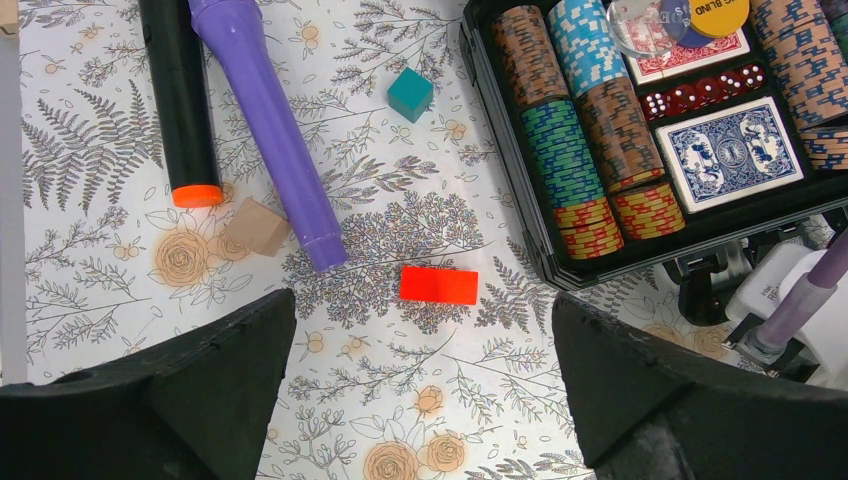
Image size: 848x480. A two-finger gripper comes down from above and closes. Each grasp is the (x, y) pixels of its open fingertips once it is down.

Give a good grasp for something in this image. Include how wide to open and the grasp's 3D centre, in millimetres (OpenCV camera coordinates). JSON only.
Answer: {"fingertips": [[435, 316], [441, 255]], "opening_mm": 45, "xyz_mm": [9, 31, 319]}

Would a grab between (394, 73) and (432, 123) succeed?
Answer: Yes

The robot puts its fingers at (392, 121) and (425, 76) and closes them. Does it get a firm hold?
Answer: Yes

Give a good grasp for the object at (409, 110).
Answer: [[386, 83], [436, 118]]

